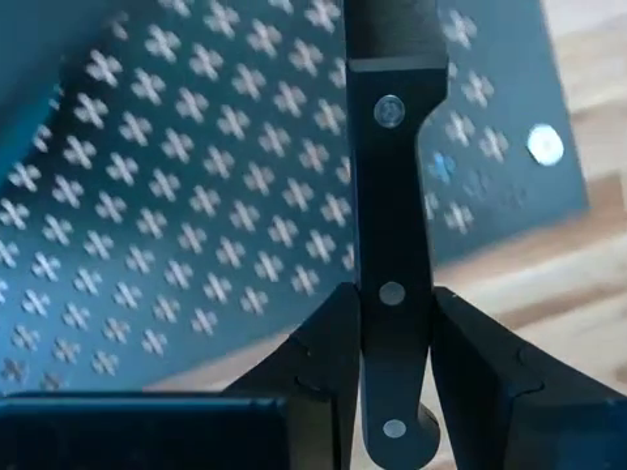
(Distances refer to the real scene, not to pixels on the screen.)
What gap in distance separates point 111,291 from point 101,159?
3.6 cm

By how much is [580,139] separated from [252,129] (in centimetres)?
22.5

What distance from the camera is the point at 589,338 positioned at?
0.910 feet

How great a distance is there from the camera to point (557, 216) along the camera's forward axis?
0.12 meters

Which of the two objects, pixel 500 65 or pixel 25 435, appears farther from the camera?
pixel 500 65

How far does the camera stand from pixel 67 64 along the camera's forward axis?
10.6 centimetres

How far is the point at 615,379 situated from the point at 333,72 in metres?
0.32

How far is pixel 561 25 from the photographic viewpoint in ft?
0.75

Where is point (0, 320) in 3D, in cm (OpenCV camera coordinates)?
(-8.5, 2.3, 12.3)

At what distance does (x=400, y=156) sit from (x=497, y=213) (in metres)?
0.05

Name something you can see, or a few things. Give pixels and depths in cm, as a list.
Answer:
- black-handled knife (388, 223): 8.7 cm
- grey perforated rack (182, 196): 11.4 cm

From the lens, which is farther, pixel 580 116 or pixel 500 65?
pixel 580 116

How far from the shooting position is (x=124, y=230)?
117mm

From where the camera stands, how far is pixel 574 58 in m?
0.23

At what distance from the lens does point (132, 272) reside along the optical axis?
0.12 meters

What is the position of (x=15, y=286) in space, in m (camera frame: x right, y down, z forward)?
(-0.080, 0.014, 0.121)

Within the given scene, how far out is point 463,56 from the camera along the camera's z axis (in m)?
0.11

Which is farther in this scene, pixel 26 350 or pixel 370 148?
pixel 26 350
